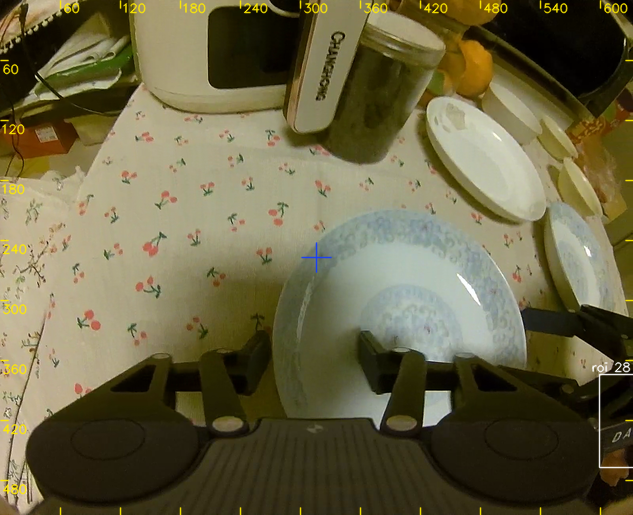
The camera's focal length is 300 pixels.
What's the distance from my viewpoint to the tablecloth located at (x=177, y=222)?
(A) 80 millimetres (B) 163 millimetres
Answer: (B)
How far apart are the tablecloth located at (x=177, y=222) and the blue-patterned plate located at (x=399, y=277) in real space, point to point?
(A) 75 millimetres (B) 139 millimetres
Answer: (B)
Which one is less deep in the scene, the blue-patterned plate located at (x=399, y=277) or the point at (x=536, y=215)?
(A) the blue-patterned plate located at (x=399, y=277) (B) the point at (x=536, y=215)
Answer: (A)
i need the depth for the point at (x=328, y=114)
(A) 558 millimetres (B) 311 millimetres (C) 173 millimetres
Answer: (C)
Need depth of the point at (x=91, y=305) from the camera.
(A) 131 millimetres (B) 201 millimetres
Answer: (A)
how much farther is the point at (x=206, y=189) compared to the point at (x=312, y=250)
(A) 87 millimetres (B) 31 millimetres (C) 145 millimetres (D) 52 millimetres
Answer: (B)
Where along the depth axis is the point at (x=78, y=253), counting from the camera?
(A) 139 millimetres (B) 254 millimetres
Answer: (A)
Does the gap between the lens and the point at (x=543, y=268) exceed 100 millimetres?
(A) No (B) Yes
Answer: (B)
